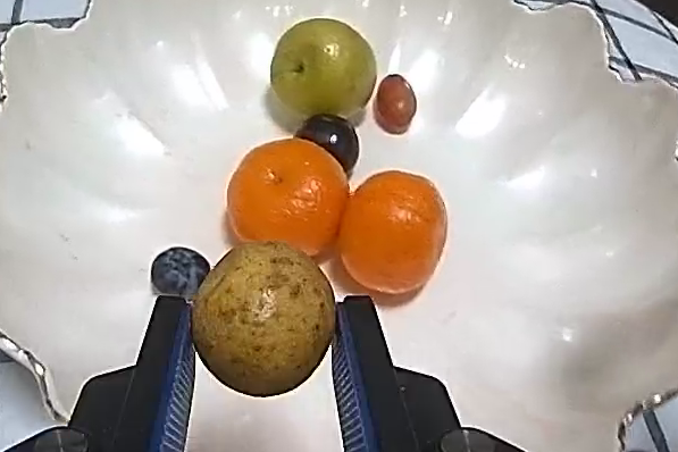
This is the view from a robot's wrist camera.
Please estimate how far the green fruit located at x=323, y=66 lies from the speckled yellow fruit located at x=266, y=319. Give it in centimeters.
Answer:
Approximately 20.0 centimeters
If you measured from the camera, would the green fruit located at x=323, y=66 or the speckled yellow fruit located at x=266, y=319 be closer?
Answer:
The speckled yellow fruit
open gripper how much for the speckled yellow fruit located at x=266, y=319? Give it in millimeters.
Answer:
Approximately 24 millimeters
